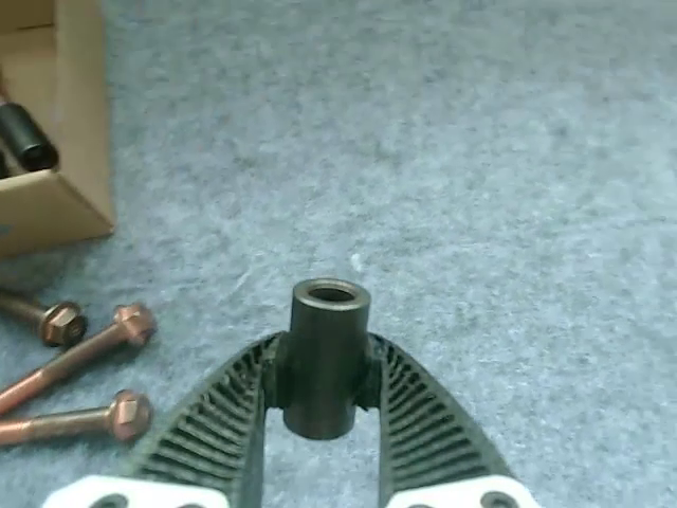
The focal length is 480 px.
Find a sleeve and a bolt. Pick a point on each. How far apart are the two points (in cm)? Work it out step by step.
Sleeve: pixel (326, 355), depth ≈ 10.4 cm
Bolt: pixel (74, 359), depth ≈ 20.3 cm
Gap in the image plane ≈ 11.4 cm
Depth gap = 20.3 - 10.4 = 9.9 cm
Total distance = sqrt(gap in the image plane^2 + depth gap^2) = sqrt(11.4^2 + 9.9^2) = 15.1 cm
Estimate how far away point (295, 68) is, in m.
0.270
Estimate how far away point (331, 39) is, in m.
0.278
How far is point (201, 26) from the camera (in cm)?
28.3
